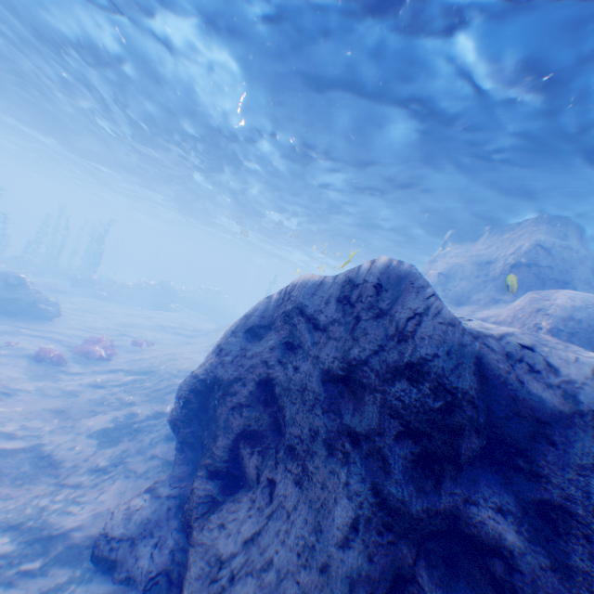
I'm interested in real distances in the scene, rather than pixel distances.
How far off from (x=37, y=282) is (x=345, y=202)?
27358 millimetres

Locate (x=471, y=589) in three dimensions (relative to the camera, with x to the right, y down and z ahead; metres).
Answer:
(1.96, 3.30, 3.35)

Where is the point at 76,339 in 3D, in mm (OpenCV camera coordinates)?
(-12292, 2355, 16562)

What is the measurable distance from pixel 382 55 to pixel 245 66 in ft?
15.2

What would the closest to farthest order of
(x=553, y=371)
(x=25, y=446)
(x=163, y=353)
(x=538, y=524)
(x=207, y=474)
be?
1. (x=538, y=524)
2. (x=553, y=371)
3. (x=207, y=474)
4. (x=25, y=446)
5. (x=163, y=353)

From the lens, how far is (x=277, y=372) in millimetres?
5180

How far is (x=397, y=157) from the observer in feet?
38.7

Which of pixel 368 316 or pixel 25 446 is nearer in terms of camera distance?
pixel 368 316

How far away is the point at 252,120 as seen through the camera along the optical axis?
12727mm

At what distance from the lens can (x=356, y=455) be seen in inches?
150

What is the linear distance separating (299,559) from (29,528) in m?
5.82

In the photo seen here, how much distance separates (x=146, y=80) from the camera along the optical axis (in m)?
12.5

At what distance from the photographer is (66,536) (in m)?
5.73

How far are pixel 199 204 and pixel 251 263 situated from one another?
42.8 meters

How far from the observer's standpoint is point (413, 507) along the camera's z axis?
11.3 ft

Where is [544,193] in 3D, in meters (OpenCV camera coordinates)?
(9.08, -3.80, 10.91)

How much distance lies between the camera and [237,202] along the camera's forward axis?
1022 inches

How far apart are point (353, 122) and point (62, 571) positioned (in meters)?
13.7

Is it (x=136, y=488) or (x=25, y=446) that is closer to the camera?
(x=136, y=488)

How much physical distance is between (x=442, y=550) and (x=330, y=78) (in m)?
11.2

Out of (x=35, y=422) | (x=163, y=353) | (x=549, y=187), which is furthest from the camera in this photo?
(x=163, y=353)

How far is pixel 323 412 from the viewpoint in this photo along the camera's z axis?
4.24 m

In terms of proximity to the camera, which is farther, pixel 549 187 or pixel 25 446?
pixel 549 187
